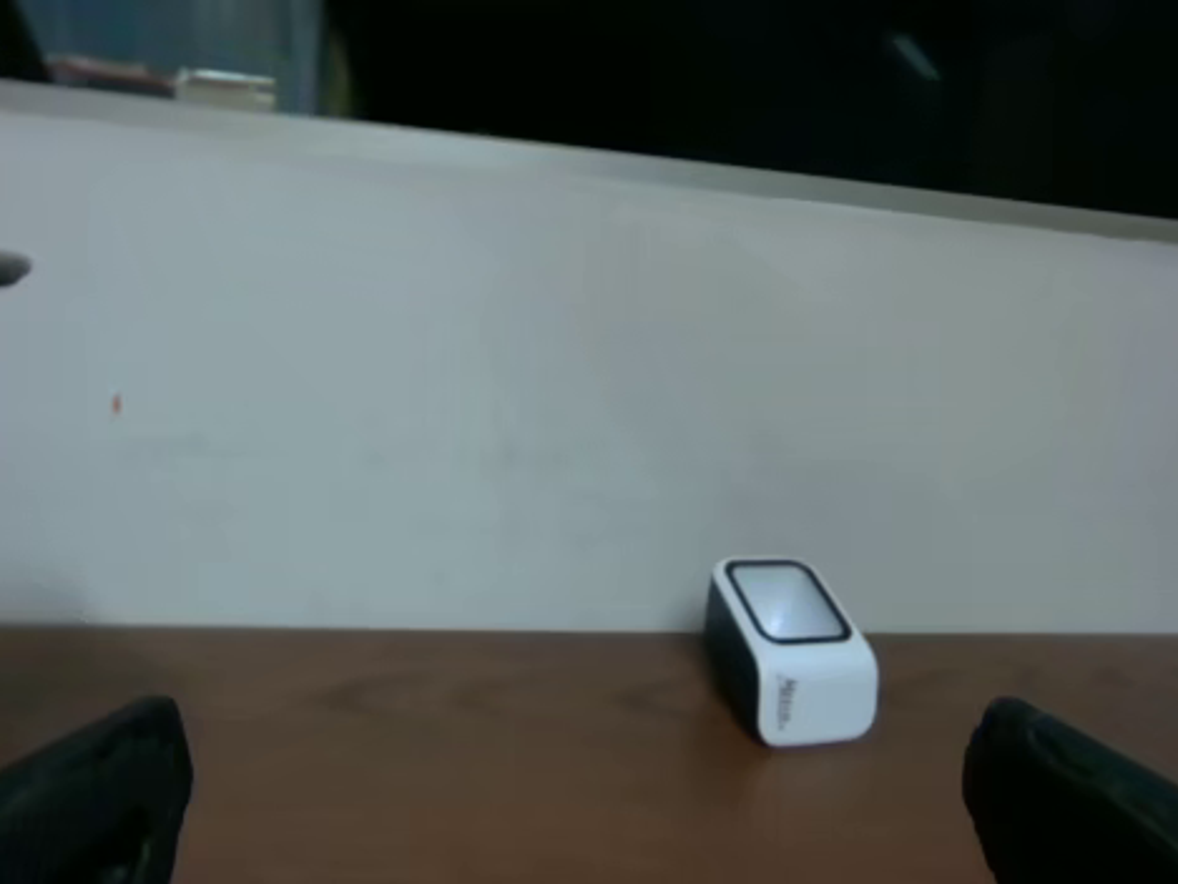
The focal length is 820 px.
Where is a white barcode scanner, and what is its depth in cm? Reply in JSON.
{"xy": [789, 651], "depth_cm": 53.0}
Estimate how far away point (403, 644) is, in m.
0.628
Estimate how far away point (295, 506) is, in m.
0.617
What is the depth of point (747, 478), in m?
0.666
